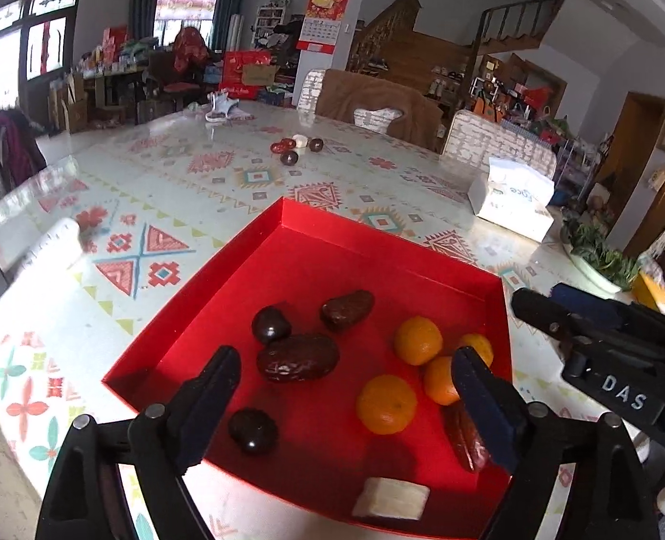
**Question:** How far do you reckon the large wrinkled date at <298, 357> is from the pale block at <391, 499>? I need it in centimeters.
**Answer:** Looks like 9.8 cm.

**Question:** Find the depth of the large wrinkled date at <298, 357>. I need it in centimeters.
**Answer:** That's 16.9 cm.

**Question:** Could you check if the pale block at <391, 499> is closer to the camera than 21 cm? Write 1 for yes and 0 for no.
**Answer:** 1

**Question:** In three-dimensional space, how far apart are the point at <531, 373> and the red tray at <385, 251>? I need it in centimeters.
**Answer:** It's about 18.8 cm.

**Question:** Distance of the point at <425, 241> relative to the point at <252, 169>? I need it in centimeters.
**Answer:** Somewhere around 26.4 cm.

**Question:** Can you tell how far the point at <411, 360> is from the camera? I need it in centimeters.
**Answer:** The depth is 19.2 cm.

